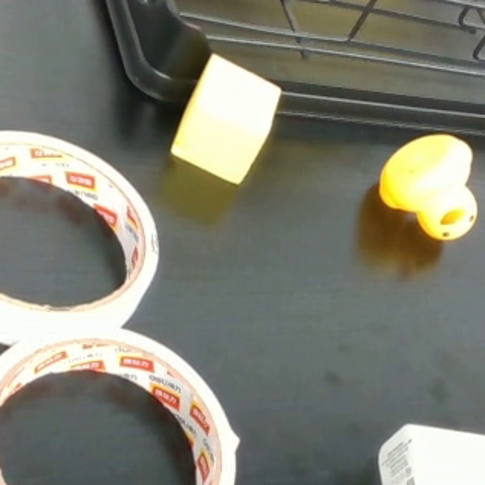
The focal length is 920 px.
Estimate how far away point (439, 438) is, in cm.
37.5
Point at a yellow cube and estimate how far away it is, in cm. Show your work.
Location: (230, 115)
Opposite edges: (202, 169), (250, 73)
Size in the image = √((250 - 202)² + (169 - 73)²) = 107 px
Physical size ≈ 5.1 cm
Distance from the camera = focal length × physical size / size in the image = 920 × 5.1 / 107 = 43.9 cm
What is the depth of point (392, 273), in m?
0.47
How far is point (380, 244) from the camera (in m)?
0.48
